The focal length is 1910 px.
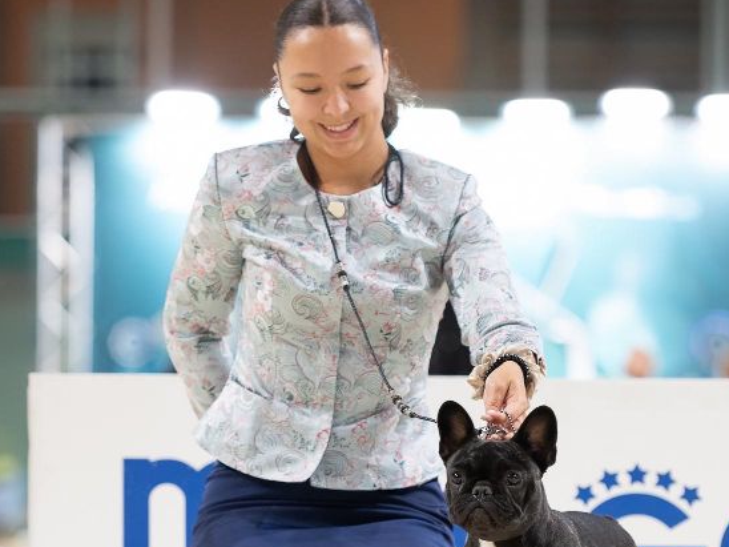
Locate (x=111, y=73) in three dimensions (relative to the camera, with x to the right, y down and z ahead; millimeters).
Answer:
(-2348, -1848, 17870)

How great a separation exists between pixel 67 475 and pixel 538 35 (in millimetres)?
13018

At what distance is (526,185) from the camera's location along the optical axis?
41.2 ft

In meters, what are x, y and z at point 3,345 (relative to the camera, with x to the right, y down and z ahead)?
(-3.56, 0.71, 18.93)

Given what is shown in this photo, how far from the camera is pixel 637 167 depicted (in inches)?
501

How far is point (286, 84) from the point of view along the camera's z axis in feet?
13.0

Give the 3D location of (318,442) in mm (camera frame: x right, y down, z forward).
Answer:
(-97, 356, 4028)

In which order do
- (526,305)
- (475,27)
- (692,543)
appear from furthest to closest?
(475,27) → (526,305) → (692,543)

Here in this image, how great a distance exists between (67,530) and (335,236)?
1.67 m

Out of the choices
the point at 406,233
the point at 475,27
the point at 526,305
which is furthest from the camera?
the point at 475,27

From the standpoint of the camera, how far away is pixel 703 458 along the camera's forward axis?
5.22 m

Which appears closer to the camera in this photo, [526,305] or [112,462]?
[112,462]

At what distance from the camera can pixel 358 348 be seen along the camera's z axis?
158 inches

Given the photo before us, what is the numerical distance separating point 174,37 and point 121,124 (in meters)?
5.19

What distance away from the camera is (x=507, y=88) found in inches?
702

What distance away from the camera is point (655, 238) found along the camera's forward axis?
1259 cm

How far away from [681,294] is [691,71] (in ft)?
20.0

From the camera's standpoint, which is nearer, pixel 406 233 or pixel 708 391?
pixel 406 233

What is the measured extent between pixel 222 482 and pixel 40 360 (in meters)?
9.09

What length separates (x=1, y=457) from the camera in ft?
60.6

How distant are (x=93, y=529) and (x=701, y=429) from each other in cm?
169

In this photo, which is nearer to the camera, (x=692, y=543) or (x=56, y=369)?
(x=692, y=543)

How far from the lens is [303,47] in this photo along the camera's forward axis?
3.90 m
